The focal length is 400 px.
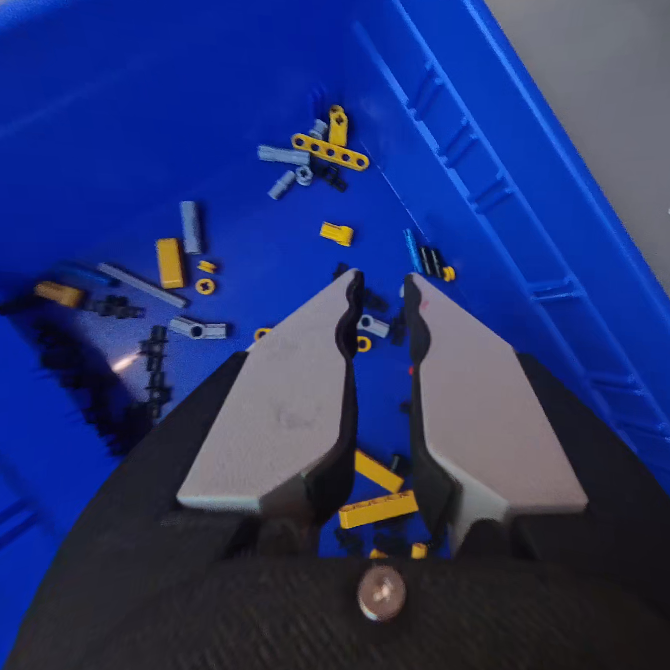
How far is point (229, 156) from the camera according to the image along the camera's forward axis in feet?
0.633

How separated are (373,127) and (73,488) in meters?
0.197

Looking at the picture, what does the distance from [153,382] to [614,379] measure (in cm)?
20.0

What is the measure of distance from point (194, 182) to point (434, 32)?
12.4 cm

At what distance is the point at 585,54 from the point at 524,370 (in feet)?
0.841

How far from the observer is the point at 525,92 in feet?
0.366

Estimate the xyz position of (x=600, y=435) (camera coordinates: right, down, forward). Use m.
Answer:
(0.050, 0.019, 0.070)

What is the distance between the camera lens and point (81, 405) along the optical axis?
7.73 inches

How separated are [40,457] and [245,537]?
0.439 feet

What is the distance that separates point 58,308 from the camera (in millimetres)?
196

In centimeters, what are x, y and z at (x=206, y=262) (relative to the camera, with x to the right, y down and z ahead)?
(-5.7, -3.5, 19.4)

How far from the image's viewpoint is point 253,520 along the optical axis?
67 millimetres

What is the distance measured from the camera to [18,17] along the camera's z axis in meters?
0.099

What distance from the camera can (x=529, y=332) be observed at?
181 millimetres

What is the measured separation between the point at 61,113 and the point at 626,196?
28.3cm

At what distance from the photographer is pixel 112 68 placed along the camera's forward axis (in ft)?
0.400

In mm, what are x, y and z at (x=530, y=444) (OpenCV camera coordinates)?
(36, 20, 70)

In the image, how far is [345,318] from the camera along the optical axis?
0.106 meters
